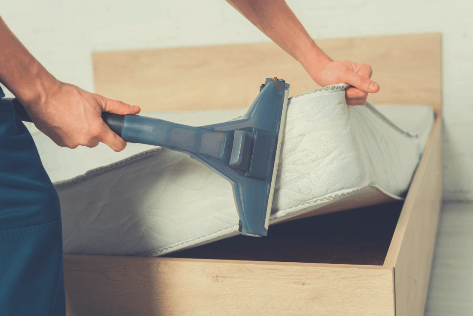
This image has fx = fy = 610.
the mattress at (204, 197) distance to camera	1.197 meters.
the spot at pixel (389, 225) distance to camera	1.507 meters.
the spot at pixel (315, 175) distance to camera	1.119 meters.
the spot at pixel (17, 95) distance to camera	0.990 meters.
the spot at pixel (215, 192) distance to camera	1.186 meters.
